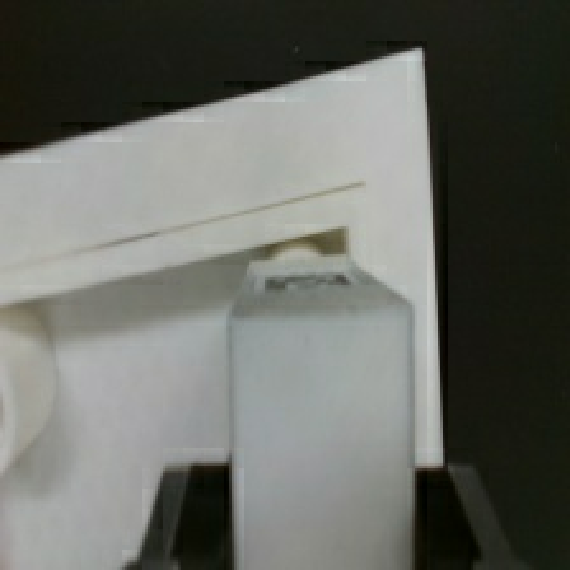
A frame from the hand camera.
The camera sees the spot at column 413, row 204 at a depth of 5 in.
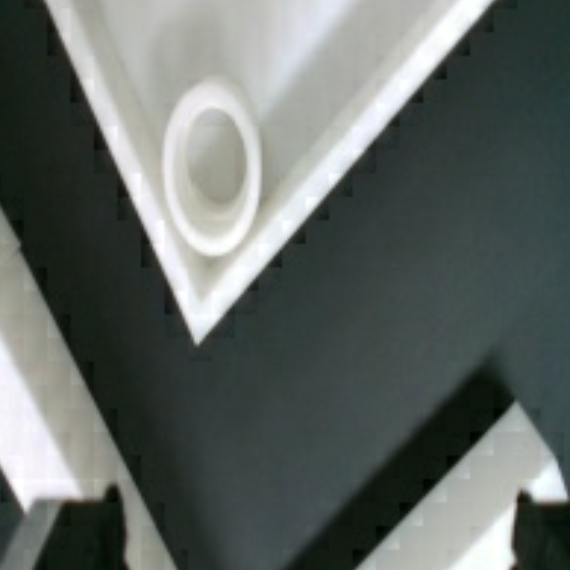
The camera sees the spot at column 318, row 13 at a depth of 7 in.
